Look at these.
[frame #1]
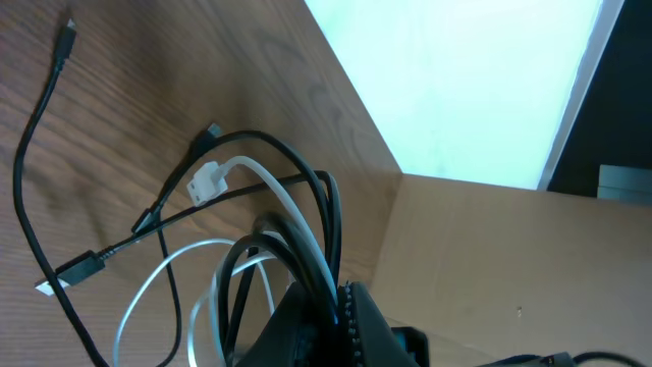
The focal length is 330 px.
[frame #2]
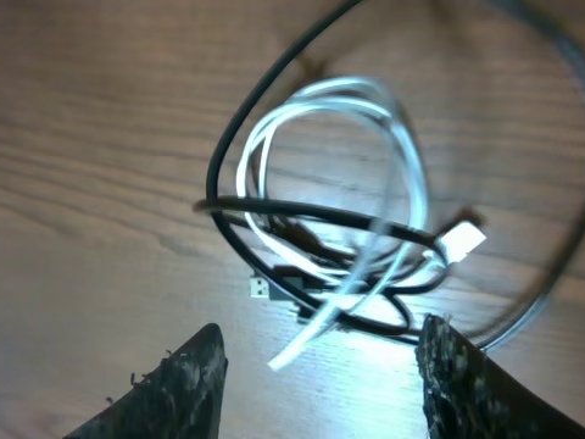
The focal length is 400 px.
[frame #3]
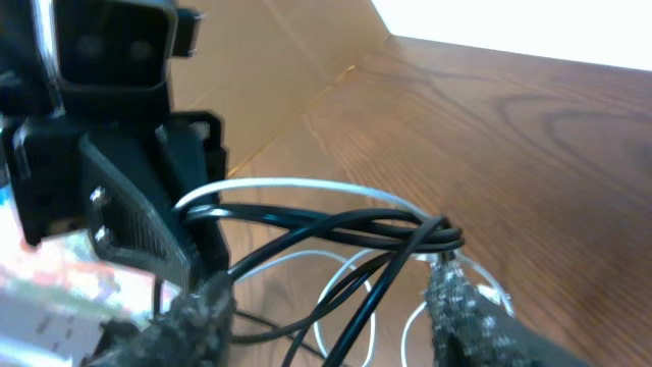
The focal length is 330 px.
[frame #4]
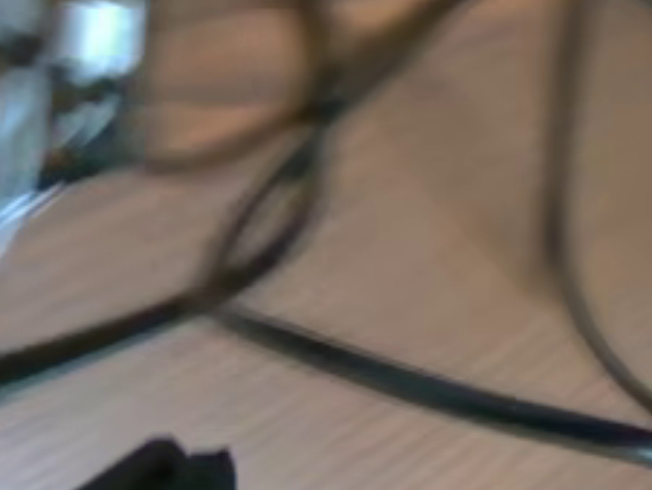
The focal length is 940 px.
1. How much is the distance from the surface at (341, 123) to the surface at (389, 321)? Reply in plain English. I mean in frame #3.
Estimated: 48.9cm.
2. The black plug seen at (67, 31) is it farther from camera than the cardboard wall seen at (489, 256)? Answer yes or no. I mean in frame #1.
no
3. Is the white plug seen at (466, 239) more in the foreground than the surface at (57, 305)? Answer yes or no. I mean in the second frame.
yes
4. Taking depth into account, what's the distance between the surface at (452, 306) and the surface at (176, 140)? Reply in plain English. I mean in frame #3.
My estimate is 14.0cm.
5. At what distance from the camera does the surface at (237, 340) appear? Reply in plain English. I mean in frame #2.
The surface at (237, 340) sits about 26.4cm away.
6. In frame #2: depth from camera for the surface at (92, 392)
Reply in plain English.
Estimated at 34.2cm.
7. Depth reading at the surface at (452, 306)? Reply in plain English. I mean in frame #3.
Roughly 7.5cm.
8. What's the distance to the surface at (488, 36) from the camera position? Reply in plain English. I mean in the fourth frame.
It's about 25.0cm away.
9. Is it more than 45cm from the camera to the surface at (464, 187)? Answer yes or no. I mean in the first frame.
yes
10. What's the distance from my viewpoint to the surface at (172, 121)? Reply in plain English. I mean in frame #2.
21.3cm, roughly.
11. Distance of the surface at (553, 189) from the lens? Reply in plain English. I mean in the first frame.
Approximately 83.0cm.
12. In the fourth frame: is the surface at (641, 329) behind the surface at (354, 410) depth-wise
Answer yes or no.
yes
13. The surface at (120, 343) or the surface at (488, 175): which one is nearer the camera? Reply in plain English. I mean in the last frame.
The surface at (120, 343), by the look of it.
